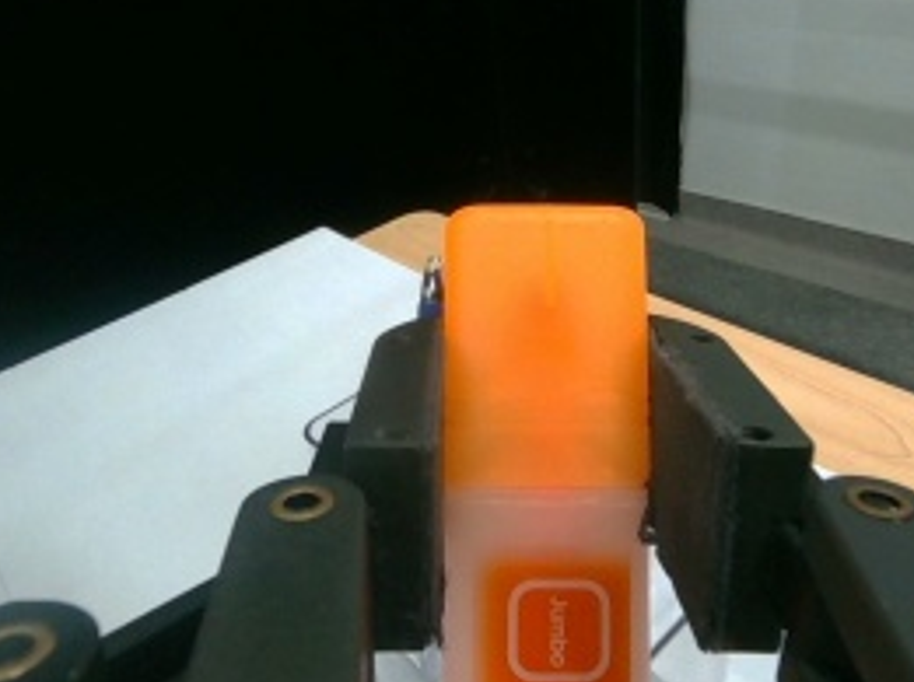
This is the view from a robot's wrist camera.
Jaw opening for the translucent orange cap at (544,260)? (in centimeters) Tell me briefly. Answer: The translucent orange cap at (544,260) has a width of 2.5cm.
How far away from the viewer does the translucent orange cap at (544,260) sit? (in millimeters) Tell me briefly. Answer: The translucent orange cap at (544,260) has a depth from the camera of 94mm.
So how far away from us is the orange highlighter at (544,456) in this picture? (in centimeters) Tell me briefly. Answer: The range from the camera to the orange highlighter at (544,456) is 9.1cm.
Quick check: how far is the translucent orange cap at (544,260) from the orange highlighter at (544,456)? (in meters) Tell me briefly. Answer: Between the translucent orange cap at (544,260) and the orange highlighter at (544,456), the distance is 0.024m.
